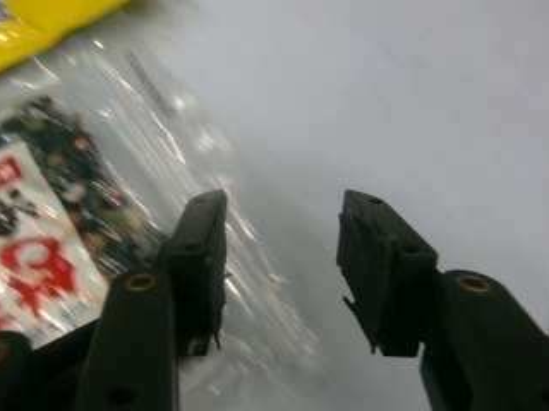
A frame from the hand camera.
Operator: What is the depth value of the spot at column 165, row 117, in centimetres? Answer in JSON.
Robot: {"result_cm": 18.7}
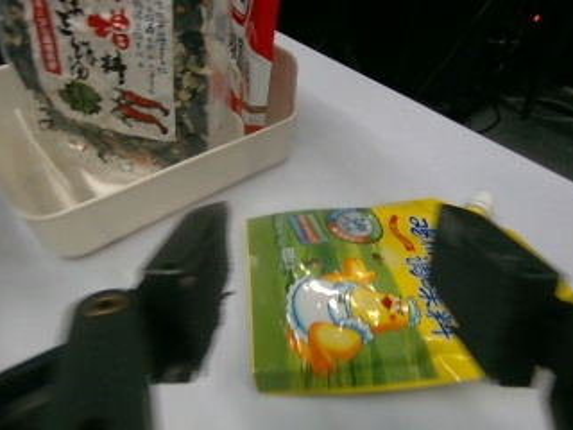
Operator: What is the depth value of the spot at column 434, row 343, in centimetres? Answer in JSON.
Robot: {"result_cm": 21.7}
